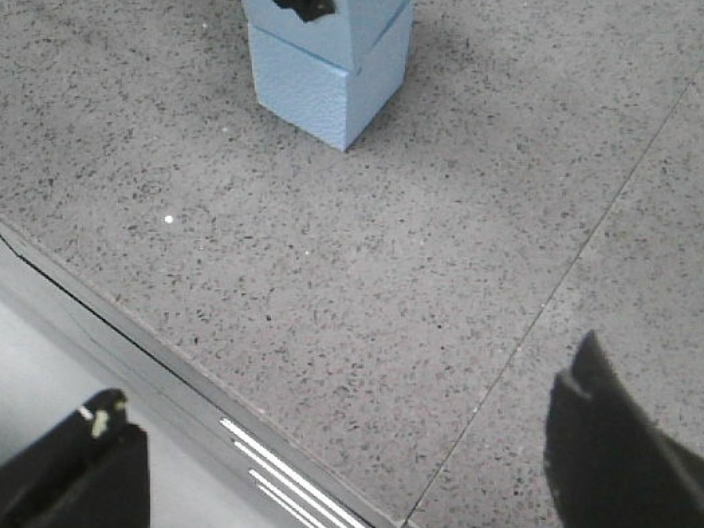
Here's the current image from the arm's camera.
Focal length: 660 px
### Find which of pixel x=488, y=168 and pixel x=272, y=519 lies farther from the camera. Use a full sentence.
Depth comparison of pixel x=488, y=168 and pixel x=272, y=519: the farther is pixel x=272, y=519.

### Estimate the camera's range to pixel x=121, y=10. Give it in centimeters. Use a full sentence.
The distance between the lens and pixel x=121, y=10 is 39.8 cm.

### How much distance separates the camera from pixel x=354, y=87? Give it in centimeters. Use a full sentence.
Pixel x=354, y=87 is at a depth of 32.0 cm.

